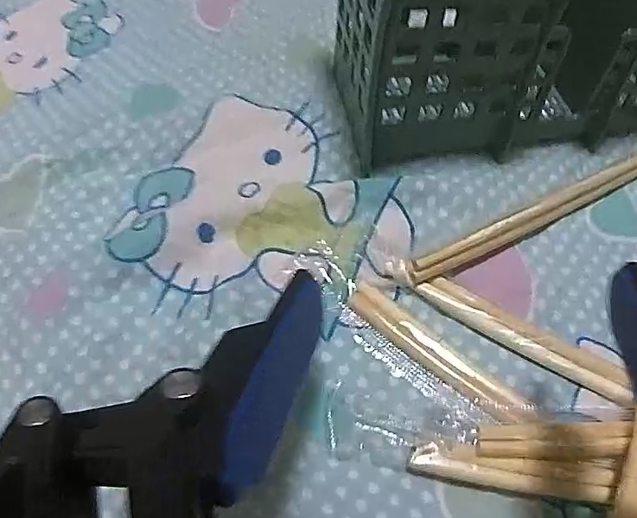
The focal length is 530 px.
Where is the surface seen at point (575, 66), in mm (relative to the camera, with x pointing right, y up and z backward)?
(103, 77, -188)

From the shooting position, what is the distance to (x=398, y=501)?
140mm

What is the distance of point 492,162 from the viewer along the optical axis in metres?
0.206

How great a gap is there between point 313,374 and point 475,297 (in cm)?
5.9

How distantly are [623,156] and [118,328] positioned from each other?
0.718 ft

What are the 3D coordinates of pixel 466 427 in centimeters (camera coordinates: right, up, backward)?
(4.1, -5.2, -15.1)

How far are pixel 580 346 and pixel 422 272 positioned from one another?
0.060 m

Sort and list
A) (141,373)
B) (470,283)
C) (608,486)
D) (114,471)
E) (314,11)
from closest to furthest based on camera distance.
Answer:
1. (114,471)
2. (608,486)
3. (141,373)
4. (470,283)
5. (314,11)

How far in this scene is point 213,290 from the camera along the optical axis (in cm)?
17.2

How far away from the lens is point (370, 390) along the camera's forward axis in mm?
157

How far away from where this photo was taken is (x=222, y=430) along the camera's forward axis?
7.9 centimetres

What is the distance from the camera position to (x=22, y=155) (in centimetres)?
19.6

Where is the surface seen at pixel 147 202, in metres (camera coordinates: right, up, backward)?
(-0.063, 0.018, -0.188)

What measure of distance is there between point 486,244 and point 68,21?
9.25 inches

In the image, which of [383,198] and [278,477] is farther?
[383,198]

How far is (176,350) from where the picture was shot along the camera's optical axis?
0.528ft

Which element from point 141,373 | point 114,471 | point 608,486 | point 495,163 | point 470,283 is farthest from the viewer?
point 495,163

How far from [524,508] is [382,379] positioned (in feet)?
0.191

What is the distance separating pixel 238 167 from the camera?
0.652 ft

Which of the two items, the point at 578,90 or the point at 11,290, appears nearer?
the point at 11,290

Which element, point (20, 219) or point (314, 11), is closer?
point (20, 219)

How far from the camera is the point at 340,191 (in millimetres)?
195

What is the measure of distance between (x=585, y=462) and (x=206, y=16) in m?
0.252
